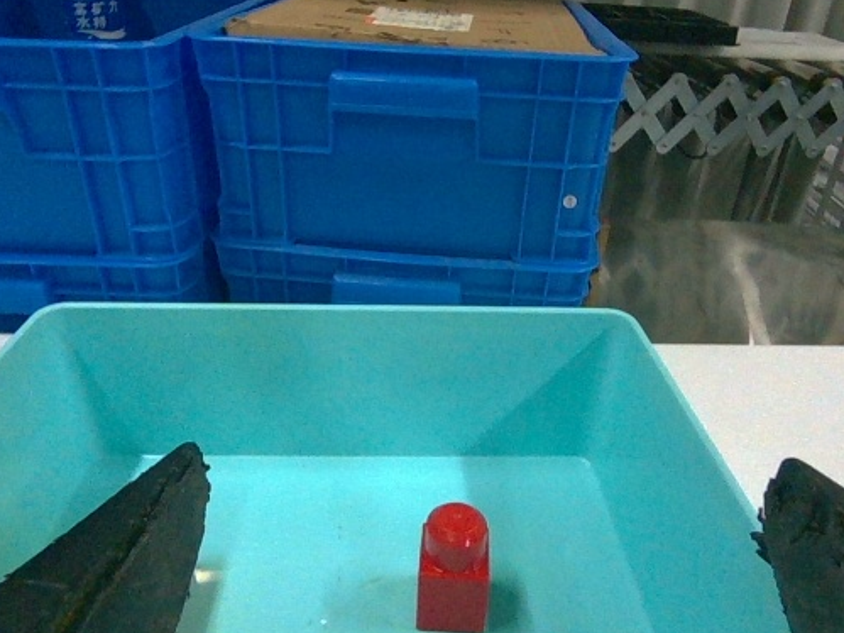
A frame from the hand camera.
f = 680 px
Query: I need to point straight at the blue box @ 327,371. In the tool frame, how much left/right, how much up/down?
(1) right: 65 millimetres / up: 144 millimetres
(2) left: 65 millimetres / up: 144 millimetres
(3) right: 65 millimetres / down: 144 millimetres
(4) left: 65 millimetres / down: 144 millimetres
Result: 4
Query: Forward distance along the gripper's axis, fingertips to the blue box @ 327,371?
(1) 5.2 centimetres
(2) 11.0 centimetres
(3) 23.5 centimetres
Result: 3
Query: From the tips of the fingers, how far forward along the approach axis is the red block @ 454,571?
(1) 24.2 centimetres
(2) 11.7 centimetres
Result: 2
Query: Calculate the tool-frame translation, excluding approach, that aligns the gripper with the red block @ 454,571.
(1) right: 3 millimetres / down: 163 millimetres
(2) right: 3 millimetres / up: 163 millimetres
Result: 1
